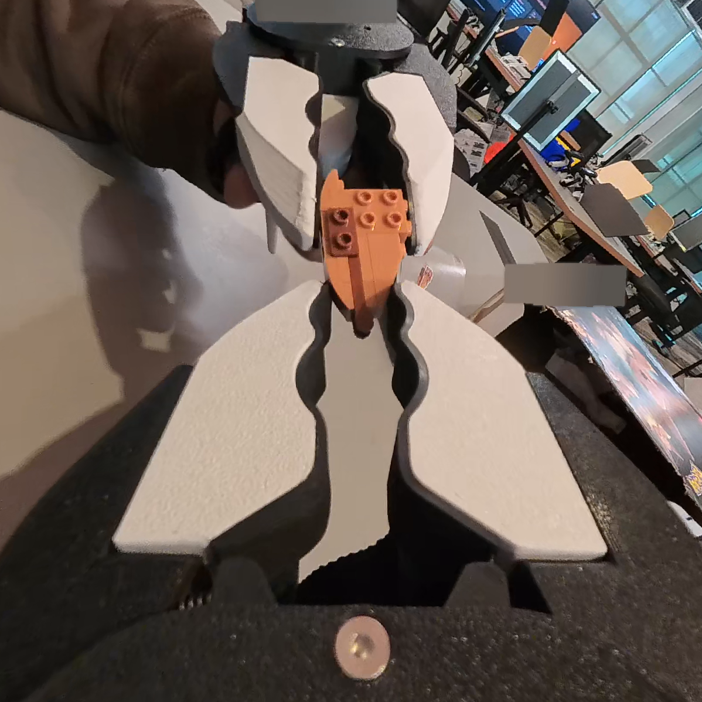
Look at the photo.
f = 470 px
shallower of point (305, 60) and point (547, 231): point (305, 60)
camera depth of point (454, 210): 70cm
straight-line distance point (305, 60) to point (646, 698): 21cm
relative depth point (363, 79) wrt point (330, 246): 6cm
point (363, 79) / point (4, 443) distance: 20cm
